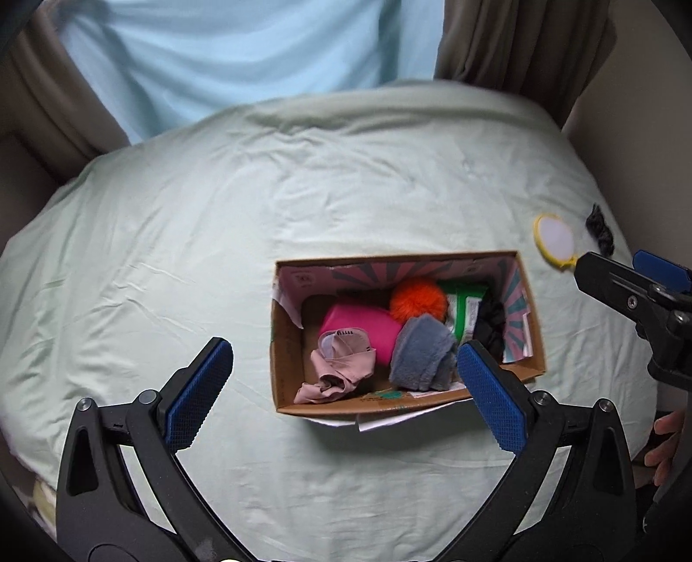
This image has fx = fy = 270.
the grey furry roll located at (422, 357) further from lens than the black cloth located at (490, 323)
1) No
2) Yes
1
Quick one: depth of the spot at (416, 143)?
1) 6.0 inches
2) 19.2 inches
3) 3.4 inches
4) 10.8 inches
2
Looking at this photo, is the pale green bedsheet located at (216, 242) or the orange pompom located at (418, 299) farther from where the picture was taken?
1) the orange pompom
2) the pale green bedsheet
2
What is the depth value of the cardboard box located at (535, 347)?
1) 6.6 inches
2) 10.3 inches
2
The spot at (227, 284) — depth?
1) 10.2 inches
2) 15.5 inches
2
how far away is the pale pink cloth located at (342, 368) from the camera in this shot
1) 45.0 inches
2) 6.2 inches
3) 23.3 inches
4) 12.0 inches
4
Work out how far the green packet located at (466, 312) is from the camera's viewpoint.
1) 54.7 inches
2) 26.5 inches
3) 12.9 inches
3
